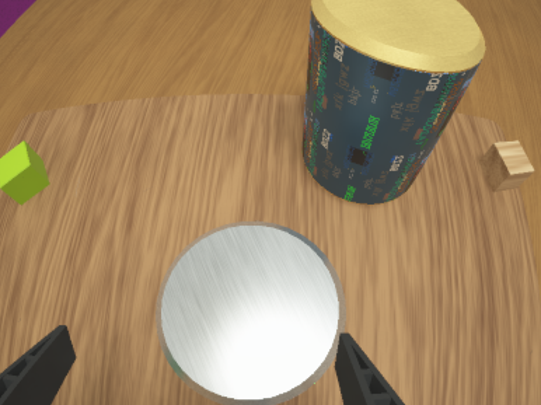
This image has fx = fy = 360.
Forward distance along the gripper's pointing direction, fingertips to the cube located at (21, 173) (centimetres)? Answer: About 11.8 cm
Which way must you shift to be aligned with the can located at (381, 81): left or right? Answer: Right
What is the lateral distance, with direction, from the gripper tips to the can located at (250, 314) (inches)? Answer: Right by 0.6 in
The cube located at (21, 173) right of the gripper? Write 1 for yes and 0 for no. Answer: 0
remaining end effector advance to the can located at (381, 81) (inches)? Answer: About 1.6 in
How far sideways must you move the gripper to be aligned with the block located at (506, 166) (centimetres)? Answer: Right by 17.3 cm
